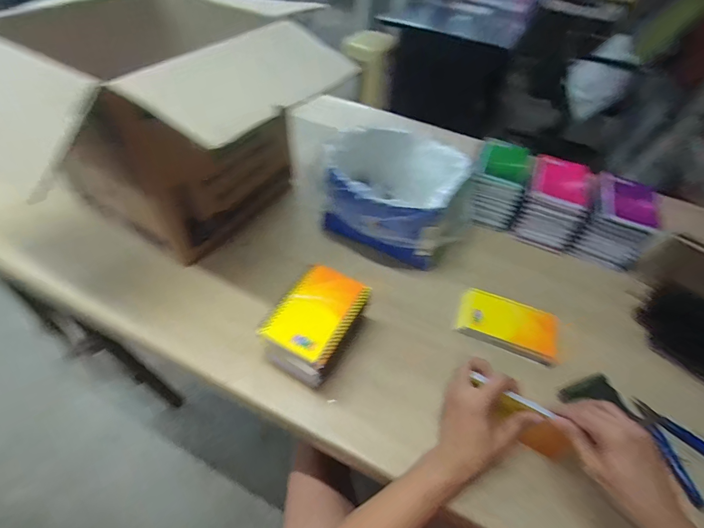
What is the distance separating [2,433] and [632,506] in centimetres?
172.9

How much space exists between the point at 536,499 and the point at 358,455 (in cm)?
21.3

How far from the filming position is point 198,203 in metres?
0.539

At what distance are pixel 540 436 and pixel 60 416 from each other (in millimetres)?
1535

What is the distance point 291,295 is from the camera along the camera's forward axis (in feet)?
1.515

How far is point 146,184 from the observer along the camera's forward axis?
476 millimetres

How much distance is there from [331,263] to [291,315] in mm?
210

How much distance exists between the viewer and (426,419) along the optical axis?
468 millimetres

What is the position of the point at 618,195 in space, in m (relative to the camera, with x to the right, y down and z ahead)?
(0.487, -0.126, 0.646)

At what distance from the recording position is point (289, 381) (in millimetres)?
470

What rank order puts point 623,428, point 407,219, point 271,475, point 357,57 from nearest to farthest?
point 623,428, point 407,219, point 271,475, point 357,57

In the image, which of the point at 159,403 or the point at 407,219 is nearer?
the point at 407,219

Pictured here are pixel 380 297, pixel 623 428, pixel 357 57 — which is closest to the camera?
pixel 623 428

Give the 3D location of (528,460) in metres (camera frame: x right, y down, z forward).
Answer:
(0.218, 0.242, 0.436)

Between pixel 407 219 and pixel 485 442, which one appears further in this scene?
pixel 407 219

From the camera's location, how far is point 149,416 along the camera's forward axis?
53.42 inches

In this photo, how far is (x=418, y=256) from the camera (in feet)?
2.033

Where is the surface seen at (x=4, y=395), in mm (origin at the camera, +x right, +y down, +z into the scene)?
(-1218, 460, 1241)

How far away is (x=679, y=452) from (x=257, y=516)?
115.7cm

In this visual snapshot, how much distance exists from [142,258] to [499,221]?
2.171 ft

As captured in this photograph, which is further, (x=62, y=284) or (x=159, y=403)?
(x=159, y=403)

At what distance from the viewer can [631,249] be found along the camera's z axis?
0.655 m

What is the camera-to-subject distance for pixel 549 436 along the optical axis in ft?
1.418
